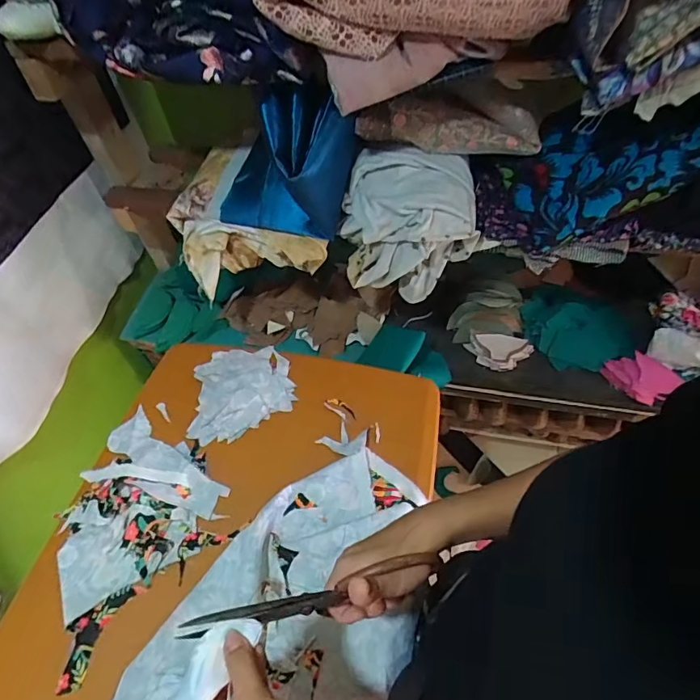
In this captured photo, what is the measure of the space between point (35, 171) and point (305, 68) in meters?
0.550

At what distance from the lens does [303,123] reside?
61.8cm

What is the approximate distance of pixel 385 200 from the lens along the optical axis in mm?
654

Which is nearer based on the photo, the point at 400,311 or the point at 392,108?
the point at 392,108

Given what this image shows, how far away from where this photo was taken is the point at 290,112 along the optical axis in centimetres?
61.1

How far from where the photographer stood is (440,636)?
418 millimetres

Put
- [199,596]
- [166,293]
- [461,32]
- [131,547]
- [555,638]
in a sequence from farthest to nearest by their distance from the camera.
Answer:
[166,293] > [131,547] > [199,596] > [461,32] > [555,638]

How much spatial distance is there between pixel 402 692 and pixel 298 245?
0.549 metres

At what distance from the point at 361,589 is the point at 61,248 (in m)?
0.867

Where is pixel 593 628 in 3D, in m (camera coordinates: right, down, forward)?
(0.211, 0.241, 0.414)

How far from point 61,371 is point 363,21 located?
31.38 inches

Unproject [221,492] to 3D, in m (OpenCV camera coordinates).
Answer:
(-0.177, 0.197, 0.659)

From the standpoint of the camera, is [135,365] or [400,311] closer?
[400,311]

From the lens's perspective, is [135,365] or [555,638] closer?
[555,638]

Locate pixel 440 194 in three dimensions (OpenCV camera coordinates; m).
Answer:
(0.121, -0.209, 0.642)

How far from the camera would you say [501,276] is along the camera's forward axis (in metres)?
0.963

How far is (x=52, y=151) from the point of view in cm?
82.2

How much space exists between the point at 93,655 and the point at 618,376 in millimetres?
853

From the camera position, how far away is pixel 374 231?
681 millimetres

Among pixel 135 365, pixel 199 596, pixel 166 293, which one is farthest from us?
pixel 135 365

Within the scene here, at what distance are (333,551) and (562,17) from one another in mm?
628

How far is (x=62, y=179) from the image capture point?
0.855 m

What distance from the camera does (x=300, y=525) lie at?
0.619 metres
